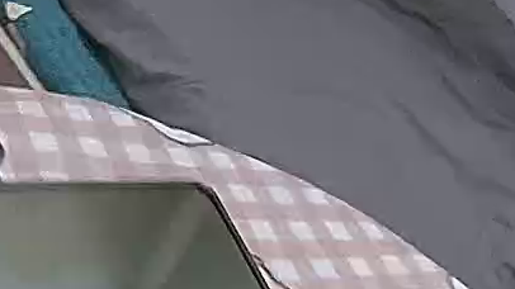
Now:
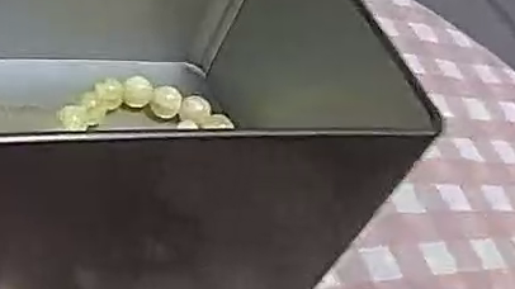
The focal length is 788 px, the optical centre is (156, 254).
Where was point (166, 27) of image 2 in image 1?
[110, 284]
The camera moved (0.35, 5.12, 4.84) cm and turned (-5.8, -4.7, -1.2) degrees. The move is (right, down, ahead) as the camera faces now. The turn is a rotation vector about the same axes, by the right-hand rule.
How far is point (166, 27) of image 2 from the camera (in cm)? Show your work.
Same point in image 1: (110, 284)
Lens distortion: too large to triangulate
Depth ≈ 23.3 cm
